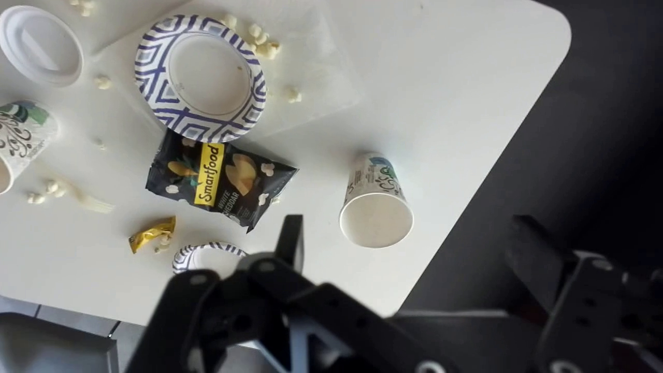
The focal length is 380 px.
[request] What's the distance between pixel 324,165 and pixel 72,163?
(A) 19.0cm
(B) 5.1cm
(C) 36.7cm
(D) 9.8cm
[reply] C
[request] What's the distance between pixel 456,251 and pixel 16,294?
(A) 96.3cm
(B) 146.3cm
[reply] A
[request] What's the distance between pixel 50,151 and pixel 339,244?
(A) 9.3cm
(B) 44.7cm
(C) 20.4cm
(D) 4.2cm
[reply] B
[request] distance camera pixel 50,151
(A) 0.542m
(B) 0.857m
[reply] A
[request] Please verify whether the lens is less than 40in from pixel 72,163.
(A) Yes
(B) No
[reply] A
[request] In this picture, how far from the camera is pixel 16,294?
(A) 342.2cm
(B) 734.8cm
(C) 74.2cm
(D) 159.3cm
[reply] C
